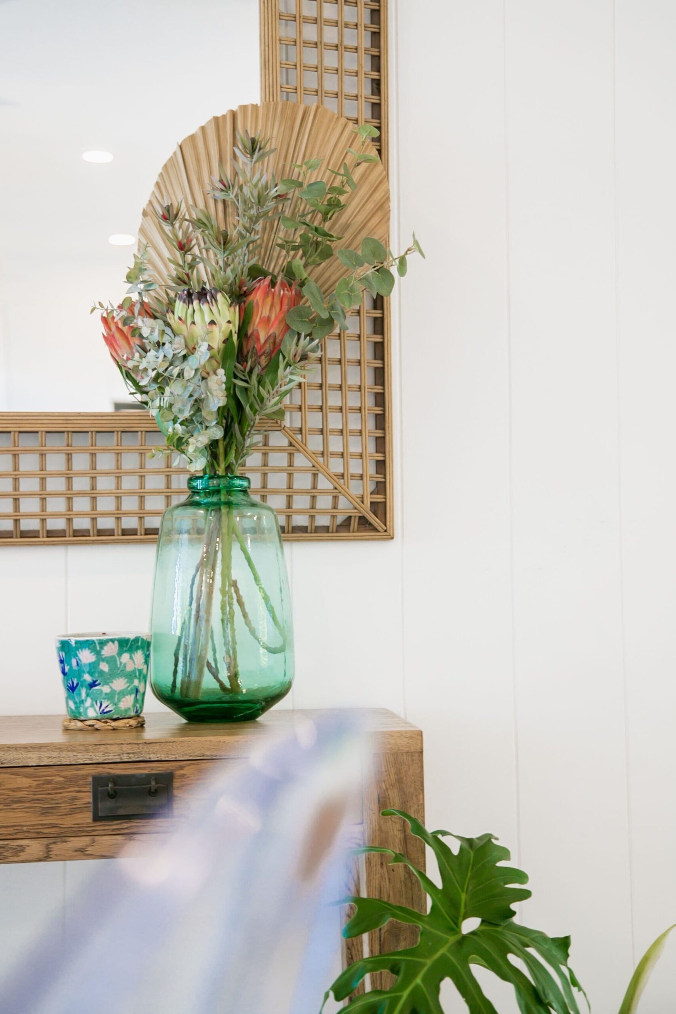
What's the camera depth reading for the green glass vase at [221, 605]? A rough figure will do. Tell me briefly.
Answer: It's 1.7 m away.
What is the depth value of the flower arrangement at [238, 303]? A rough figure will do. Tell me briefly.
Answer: Approximately 1.7 m.
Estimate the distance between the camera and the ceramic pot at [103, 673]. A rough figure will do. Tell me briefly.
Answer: 1.7 m from the camera.
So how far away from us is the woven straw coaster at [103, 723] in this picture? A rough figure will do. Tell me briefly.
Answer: Around 1.7 m.
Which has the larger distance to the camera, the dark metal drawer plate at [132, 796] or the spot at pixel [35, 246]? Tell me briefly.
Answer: The spot at pixel [35, 246] is more distant.
